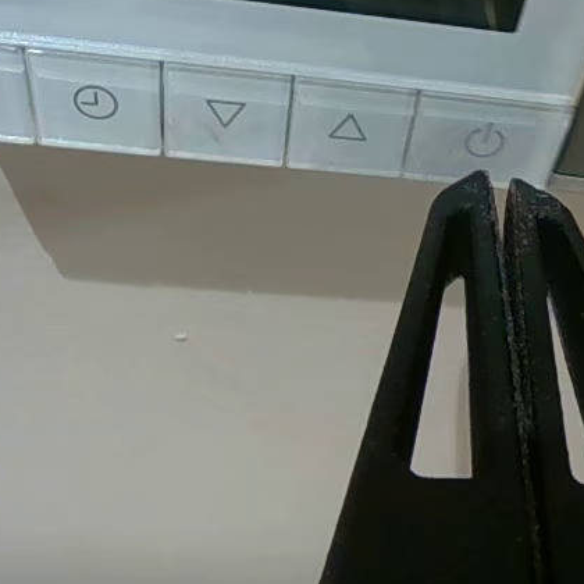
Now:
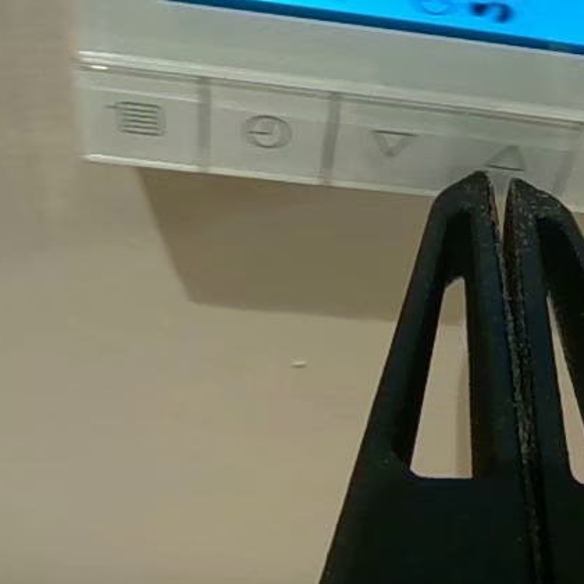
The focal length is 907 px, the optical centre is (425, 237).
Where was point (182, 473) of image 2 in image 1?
[76, 450]
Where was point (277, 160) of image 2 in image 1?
[110, 131]
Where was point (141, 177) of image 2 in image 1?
out of view
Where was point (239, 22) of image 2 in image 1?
out of view
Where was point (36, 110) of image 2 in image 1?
out of view
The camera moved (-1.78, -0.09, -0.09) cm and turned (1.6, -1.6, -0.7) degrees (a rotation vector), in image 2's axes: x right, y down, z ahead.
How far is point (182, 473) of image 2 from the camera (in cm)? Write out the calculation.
Same point in image 1: (76, 450)
Lens distortion: small
Without the rotation = (76, 450) rotated by (-1.6, 1.6, 0.7) degrees = (100, 470)
Shift in x = 100 - 182 = -82 px
Pixels from centre = 100 - 425 = -325 px
Depth = (focal length · move right - pixels from centre · move ahead) / shift = (907 · (-1.78) - (-325) · (-0.09)) / (-82) = (-1614.46 - 29.25) / (-82) = -1643.71 / (-82) = 20.0 cm
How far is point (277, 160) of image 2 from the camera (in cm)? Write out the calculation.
Same point in image 1: (110, 131)
Lens distortion: small
Without the rotation = (110, 131) rotated by (-1.6, 1.6, 0.7) degrees = (140, 154)
Shift in x = 140 - 277 = -137 px
Pixels from centre = 140 - 425 = -285 px
Depth = (focal length · move right - pixels from centre · move ahead) / shift = (907 · (-1.78) - (-285) · (-0.09)) / (-137) = (-1614.46 - 25.65) / (-137) = -1640.11 / (-137) = 12.0 cm
